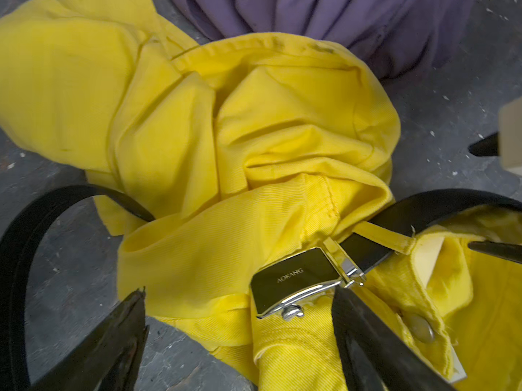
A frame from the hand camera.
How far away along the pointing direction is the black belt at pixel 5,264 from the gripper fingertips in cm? 10.1 cm
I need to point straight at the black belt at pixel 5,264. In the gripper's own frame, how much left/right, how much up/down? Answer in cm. Left by 21.6 cm, down by 8.5 cm
